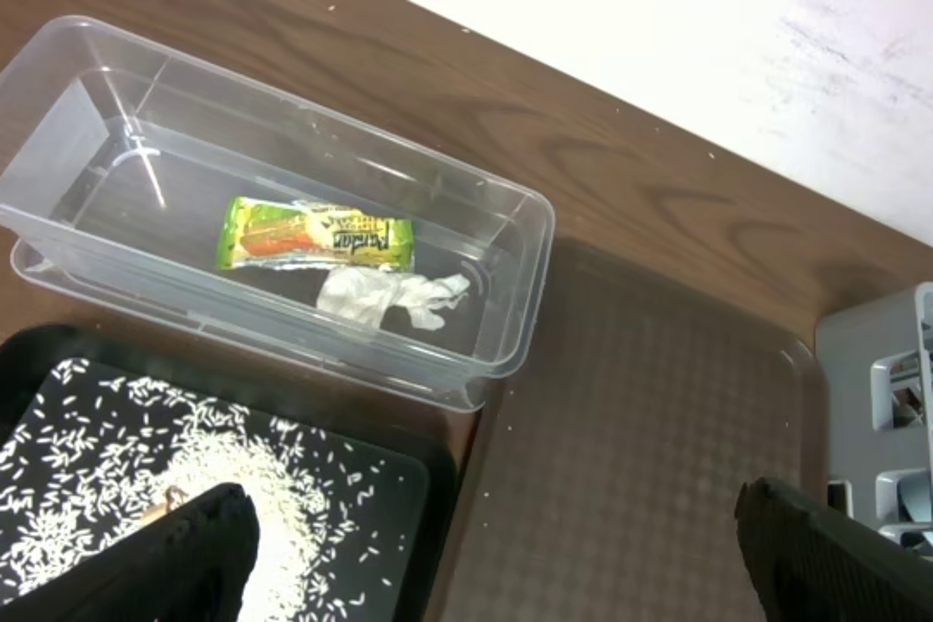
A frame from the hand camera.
the black tray located at [42, 346] left or right of hand: left
the snack wrapper side relative to gripper (left/right): left
